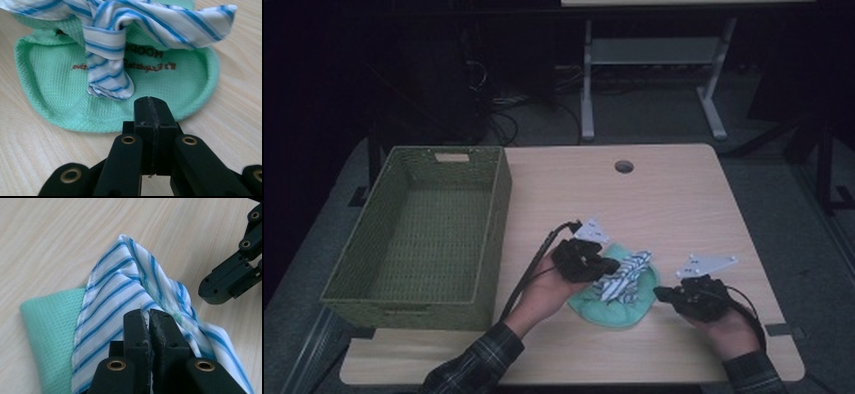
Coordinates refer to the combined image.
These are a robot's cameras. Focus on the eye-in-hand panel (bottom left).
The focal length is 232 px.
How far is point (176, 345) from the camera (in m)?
0.075
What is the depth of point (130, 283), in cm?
13.4
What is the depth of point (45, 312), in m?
0.182
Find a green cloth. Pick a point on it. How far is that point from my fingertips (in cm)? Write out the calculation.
Where the fingertips would meet: pixel (145, 329), depth ≈ 11.4 cm
Green cloth: pixel (51, 330), depth ≈ 17.4 cm
Ahead = object depth - fingertip depth = 17.4 - 11.4 = 6.0 cm
Right of the fingertips ≈ -6.5 cm
Down from the fingertips ≈ 0.5 cm
Distance = √(ahead² + right² + down²) = √(6.0² + (-6.5)² + 0.5²) = 8.9 cm
